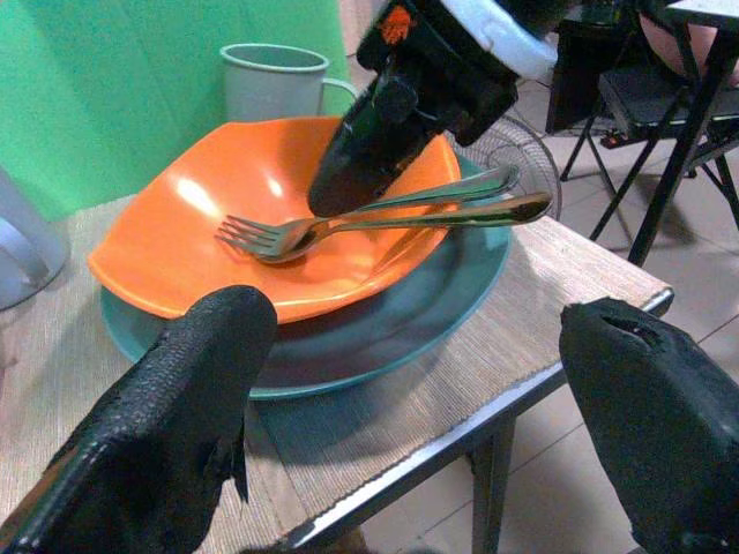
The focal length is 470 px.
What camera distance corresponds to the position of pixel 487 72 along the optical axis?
0.149 m

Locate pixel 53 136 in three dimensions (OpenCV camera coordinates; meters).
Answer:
(-0.238, -0.106, 0.346)

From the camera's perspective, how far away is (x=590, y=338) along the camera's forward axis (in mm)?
88

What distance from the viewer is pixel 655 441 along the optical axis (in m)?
0.070

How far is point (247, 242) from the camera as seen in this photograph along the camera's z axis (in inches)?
11.11

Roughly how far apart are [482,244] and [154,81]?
0.284 m

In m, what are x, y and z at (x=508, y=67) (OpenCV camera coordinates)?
(0.041, -0.064, 0.142)

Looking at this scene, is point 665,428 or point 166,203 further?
point 166,203

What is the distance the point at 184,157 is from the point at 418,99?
0.185 metres

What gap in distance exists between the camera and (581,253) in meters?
0.279

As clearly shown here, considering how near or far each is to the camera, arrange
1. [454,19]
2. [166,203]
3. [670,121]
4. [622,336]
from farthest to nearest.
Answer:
[670,121] → [166,203] → [454,19] → [622,336]

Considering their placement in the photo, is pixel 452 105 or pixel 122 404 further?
pixel 452 105

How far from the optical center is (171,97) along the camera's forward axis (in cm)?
37.1

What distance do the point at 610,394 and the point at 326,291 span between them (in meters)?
0.187

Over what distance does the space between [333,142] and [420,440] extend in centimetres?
13.4

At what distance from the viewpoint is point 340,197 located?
206 millimetres

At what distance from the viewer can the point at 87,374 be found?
0.840ft

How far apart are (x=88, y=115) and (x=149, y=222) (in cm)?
15.9

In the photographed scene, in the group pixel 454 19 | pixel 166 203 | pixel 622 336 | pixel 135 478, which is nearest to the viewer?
pixel 135 478

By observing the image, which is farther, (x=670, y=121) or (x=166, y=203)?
(x=670, y=121)

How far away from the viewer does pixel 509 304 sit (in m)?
0.255

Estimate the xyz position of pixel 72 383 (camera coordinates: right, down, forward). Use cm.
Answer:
(-16.3, 5.7, 25.3)

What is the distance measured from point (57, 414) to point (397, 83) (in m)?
0.233
